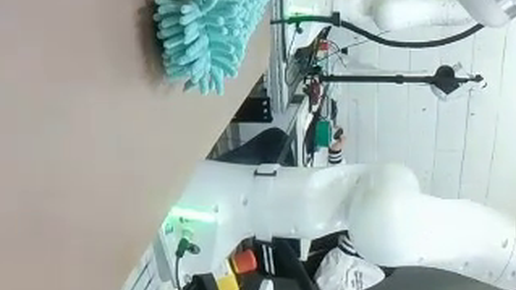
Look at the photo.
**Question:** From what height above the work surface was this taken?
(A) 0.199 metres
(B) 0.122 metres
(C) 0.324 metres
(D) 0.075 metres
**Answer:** (A)

